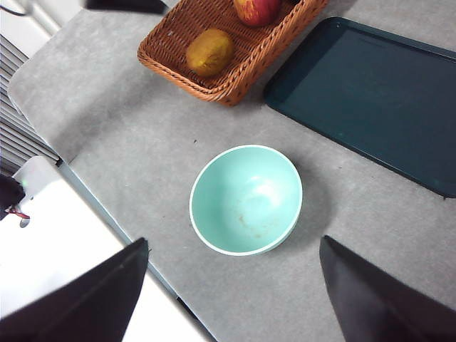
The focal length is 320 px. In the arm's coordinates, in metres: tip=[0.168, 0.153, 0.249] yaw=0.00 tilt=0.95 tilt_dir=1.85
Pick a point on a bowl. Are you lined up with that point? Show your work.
Bowl: pixel (246, 200)
Spot straight below the gripper: (317, 315)
Gap right in the image: about -0.067 m
Gap up in the image: about 0.125 m
Image right, in the arm's axes = (cos(yaw), sin(yaw)) = (cos(0.00), sin(0.00)) = (1.000, 0.000)
Image up, in the arm's axes = (-sin(yaw), cos(yaw)) = (0.000, 1.000)
Move = gap right * image right + gap up * image up = -0.067 * (1.000, 0.000) + 0.125 * (0.000, 1.000) = (-0.067, 0.125) m
Goal = tip + move = (0.168, 0.153) + (-0.067, 0.125) = (0.101, 0.278) m
Length of the move = sqrt((-0.067)^2 + 0.125^2) = 0.142 m
Lined up (within 0.02 m)? 0.142 >= 0.02, so no
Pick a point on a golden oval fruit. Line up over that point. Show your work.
Golden oval fruit: pixel (210, 52)
Spot straight below the gripper: (317, 315)
Gap right in the image: about -0.096 m
Gap up in the image: about 0.327 m
Image right, in the arm's axes = (cos(yaw), sin(yaw)) = (cos(0.00), sin(0.00)) = (1.000, 0.000)
Image up, in the arm's axes = (-sin(yaw), cos(yaw)) = (0.000, 1.000)
Move = gap right * image right + gap up * image up = -0.096 * (1.000, 0.000) + 0.327 * (0.000, 1.000) = (-0.096, 0.327) m
Goal = tip + move = (0.168, 0.153) + (-0.096, 0.327) = (0.072, 0.480) m
Length of the move = sqrt((-0.096)^2 + 0.327^2) = 0.341 m
Already lined up (within 0.02 m)? 0.341 >= 0.02, so no
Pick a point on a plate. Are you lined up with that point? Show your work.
Plate: pixel (370, 93)
Spot straight below the gripper: (317, 315)
Gap right in the image: about 0.094 m
Gap up in the image: about 0.239 m
Image right, in the arm's axes = (cos(yaw), sin(yaw)) = (cos(0.00), sin(0.00)) = (1.000, 0.000)
Image up, in the arm's axes = (-sin(yaw), cos(yaw)) = (0.000, 1.000)
Move = gap right * image right + gap up * image up = 0.094 * (1.000, 0.000) + 0.239 * (0.000, 1.000) = (0.094, 0.239) m
Goal = tip + move = (0.168, 0.153) + (0.094, 0.239) = (0.262, 0.392) m
Length of the move = sqrt(0.094^2 + 0.239^2) = 0.257 m
Lined up (within 0.02 m)? 0.257 >= 0.02, so no
